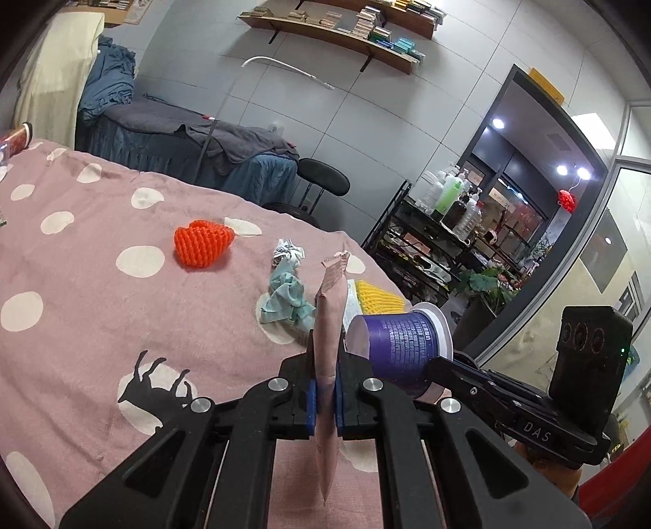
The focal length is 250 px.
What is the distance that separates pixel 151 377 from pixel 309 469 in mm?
151

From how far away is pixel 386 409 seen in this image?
0.067 meters

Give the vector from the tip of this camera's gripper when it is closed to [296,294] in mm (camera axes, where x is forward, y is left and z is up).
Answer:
(157, 34, 10)

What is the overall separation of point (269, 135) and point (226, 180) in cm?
42.0

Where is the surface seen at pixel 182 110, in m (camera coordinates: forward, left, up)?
(1.223, 0.982, 1.114)

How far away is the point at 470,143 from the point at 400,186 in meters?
0.508

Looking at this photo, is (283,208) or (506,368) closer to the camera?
(283,208)

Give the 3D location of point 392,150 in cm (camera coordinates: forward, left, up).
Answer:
(124.3, -36.9, 68.7)

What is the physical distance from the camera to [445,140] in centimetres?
112.8

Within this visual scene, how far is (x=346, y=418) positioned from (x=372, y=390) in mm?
13

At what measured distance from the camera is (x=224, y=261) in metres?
0.320

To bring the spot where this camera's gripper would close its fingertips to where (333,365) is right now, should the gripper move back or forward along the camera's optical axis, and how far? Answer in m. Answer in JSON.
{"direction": "back", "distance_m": 0.047}

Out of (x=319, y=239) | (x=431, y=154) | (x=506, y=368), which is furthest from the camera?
(x=506, y=368)

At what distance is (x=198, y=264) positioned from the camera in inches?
11.22

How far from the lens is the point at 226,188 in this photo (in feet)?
2.866

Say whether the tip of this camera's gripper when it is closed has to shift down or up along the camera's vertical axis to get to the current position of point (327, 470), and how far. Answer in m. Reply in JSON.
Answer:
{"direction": "down", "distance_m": 0.058}

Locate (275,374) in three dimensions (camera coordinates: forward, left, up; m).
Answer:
(0.249, 0.055, -0.109)

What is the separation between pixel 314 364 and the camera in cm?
8.8

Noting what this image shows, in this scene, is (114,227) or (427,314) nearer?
(427,314)

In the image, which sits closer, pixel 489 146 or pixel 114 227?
pixel 114 227

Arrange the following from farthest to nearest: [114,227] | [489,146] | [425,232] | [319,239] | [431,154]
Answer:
[489,146], [431,154], [425,232], [319,239], [114,227]

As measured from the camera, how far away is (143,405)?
5.25 inches

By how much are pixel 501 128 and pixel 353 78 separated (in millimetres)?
3616

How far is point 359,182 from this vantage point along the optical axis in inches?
53.85

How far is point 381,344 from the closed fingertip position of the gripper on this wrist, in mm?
51

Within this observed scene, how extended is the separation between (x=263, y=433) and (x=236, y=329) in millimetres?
220

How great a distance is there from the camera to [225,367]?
0.213 meters
